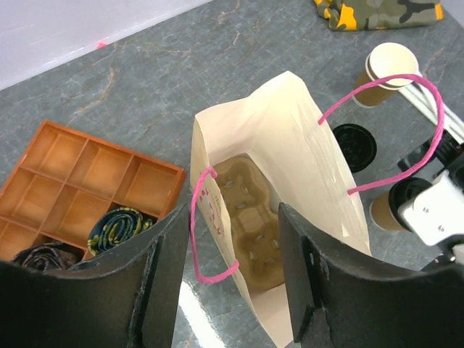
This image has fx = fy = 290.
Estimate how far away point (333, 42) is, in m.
0.633
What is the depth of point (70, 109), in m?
0.550
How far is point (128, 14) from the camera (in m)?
0.579
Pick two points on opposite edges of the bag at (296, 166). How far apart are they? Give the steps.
Real size ≈ 18.0 cm
Edge pixels: (222, 104), (365, 224)
Apparent size = √((365 − 222)² + (224 − 104)²) = 187 px
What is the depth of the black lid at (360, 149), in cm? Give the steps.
Real size ≈ 8.5 cm
Edge pixels: (348, 124), (367, 165)
Apparent size = √((367 − 348)² + (165 − 124)²) = 45 px
Depth = focal length × real size / apparent size = 290 × 8.5 / 45 = 54.8 cm
